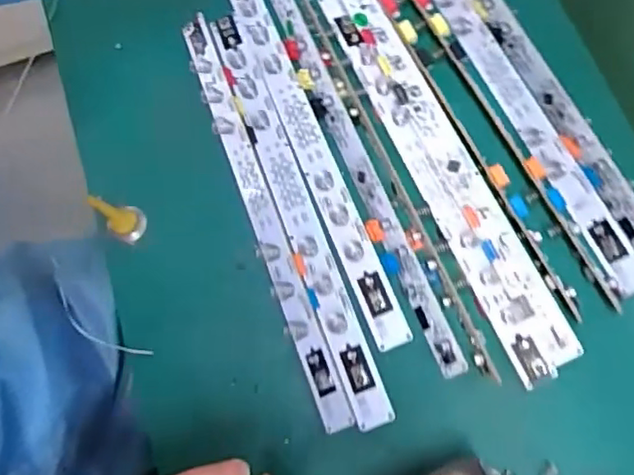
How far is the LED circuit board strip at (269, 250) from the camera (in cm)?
37.5
